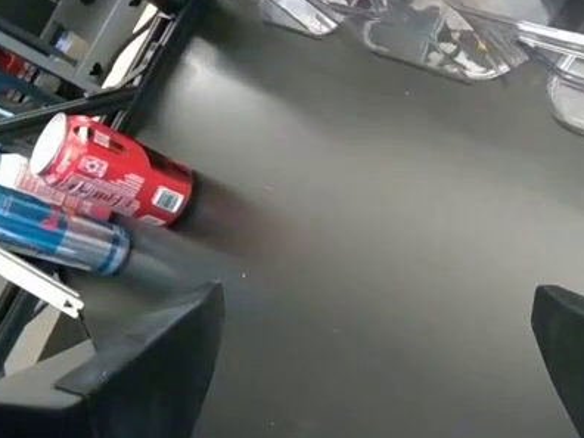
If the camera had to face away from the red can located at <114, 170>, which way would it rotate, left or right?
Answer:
Right.
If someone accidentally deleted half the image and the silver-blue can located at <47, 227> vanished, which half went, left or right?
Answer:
Left.
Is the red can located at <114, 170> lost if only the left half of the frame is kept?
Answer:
No.
